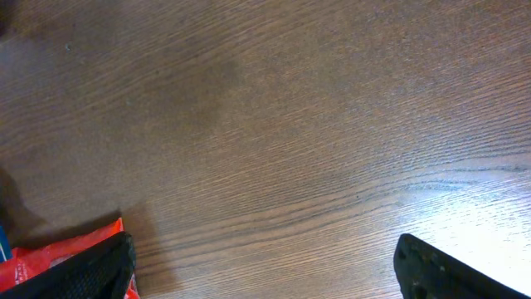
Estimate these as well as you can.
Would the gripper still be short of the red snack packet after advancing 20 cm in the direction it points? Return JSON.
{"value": false}

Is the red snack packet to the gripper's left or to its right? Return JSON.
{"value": "left"}

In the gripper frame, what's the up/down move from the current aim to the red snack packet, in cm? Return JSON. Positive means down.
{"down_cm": 14.7}

